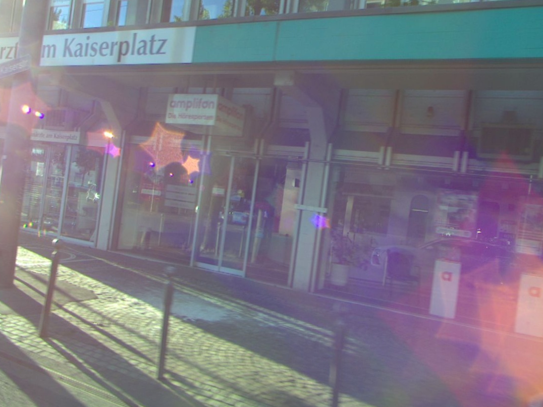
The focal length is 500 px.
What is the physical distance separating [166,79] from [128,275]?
3707 mm

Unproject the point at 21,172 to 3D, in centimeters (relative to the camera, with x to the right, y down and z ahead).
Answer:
(-331, -40, 634)

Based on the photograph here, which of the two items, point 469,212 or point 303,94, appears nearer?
point 303,94

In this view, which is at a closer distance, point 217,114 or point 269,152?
point 217,114

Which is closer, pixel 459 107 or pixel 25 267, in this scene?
pixel 25 267

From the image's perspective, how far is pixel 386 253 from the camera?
449 inches

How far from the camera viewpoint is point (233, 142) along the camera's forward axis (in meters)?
9.46

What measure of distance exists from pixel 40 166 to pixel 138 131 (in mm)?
3141

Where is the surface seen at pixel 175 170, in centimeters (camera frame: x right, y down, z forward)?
(-251, -82, 1278)

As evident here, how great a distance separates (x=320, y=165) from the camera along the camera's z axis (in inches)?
351

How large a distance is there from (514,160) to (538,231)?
115cm

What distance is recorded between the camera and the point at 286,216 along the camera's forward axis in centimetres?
977

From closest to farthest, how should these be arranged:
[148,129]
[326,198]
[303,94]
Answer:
[303,94], [326,198], [148,129]

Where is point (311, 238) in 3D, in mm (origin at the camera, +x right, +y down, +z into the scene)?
(694, 594, 8906)

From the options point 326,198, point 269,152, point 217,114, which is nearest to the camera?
point 217,114

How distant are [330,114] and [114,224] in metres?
5.24

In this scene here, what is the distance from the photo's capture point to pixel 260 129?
32.3ft

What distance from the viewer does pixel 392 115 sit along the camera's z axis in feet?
29.3

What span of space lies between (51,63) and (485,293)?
12.1 meters

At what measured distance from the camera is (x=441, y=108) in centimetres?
878

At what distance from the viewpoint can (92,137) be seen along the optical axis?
11268mm

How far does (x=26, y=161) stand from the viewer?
6380 mm

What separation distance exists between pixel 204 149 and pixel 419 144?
13.3 feet
